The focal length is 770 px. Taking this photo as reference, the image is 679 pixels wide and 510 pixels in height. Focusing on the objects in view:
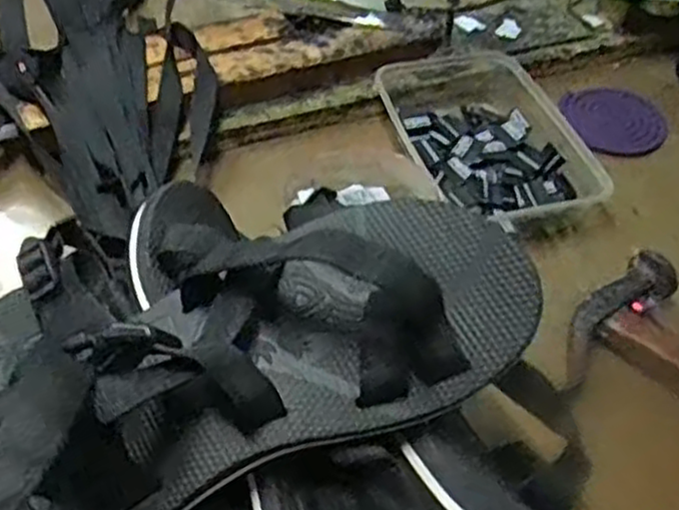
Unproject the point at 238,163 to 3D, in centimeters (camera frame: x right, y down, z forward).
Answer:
(-7.3, -6.6, 55.6)

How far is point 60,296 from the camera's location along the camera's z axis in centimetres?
35.7

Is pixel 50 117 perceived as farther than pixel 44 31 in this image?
No

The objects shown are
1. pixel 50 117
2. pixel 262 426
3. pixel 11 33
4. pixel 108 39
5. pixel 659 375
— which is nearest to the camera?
pixel 262 426

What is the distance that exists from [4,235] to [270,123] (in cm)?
19.8

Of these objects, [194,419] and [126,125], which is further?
[126,125]

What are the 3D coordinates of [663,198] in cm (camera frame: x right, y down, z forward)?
(23.7, -4.1, 56.3)

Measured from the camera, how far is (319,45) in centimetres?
59.2

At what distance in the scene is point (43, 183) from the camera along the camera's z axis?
523 mm

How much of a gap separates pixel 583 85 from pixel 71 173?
16.79 inches

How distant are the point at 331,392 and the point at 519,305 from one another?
3.18 inches

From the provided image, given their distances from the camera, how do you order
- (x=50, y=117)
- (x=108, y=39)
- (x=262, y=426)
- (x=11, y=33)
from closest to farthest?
1. (x=262, y=426)
2. (x=50, y=117)
3. (x=108, y=39)
4. (x=11, y=33)

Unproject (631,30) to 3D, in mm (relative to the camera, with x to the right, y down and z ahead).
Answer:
(258, -198, 683)

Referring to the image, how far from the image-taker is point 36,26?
0.66 meters

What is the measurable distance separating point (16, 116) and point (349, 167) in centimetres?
22.3

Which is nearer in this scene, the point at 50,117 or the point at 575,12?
the point at 50,117

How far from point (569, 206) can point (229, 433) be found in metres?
0.32

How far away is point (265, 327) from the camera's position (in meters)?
0.32

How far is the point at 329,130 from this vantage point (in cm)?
59.7

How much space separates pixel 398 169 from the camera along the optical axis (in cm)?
51.9

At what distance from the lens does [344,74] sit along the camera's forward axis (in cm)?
59.1

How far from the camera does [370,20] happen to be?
0.61 meters

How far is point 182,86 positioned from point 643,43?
408mm
